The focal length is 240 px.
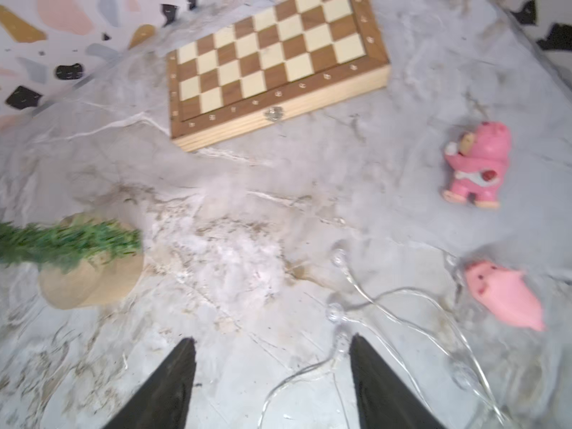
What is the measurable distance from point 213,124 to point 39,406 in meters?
0.371

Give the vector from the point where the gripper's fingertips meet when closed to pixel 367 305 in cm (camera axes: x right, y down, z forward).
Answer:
(7.7, 2.5, 12.4)

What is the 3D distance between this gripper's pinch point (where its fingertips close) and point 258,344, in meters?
0.153

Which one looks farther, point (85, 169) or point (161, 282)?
point (85, 169)

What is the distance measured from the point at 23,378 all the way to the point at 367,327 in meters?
0.416

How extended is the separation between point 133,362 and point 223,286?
130 mm

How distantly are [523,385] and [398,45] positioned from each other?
30.0cm

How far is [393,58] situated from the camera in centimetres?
26.2

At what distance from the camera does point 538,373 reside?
188 millimetres

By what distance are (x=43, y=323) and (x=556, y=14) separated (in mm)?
634

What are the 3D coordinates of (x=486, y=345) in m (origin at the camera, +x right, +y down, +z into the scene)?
(0.155, 0.095, 0.197)

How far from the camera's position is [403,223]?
22.7 centimetres

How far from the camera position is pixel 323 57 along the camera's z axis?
0.806 ft

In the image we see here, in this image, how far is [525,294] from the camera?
0.180m

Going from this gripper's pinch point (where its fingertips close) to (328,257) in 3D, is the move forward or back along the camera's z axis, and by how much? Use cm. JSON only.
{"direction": "forward", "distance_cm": 13.9}

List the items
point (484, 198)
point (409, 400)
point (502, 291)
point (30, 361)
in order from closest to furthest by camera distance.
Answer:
1. point (409, 400)
2. point (502, 291)
3. point (484, 198)
4. point (30, 361)

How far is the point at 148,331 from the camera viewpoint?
0.258 meters

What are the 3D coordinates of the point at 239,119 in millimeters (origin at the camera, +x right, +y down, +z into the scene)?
(-51, -96, 259)

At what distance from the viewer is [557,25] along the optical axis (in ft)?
0.754

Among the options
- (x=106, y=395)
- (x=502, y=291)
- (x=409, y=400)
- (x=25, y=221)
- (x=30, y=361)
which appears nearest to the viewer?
(x=409, y=400)

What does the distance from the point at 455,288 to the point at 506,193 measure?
0.286ft

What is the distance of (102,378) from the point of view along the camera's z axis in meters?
0.259

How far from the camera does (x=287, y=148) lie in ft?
0.877

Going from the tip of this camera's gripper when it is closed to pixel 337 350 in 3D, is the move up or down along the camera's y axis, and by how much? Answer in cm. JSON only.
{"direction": "down", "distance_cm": 6.2}

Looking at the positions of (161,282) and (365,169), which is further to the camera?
(161,282)

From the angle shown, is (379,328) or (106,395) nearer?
(379,328)

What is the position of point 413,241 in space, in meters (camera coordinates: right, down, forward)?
(0.113, 0.023, 0.222)
